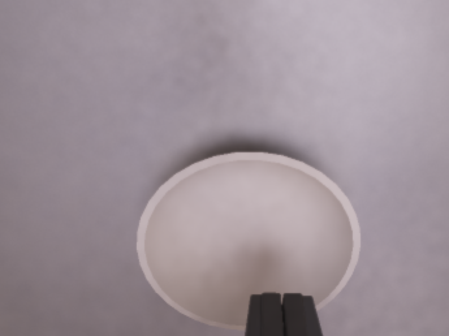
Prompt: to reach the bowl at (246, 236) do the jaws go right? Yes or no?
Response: No.

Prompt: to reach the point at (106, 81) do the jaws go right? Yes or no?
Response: No.

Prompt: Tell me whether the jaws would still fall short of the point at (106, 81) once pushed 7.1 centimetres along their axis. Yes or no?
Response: No.

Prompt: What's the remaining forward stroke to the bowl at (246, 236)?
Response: Around 3.9 centimetres.

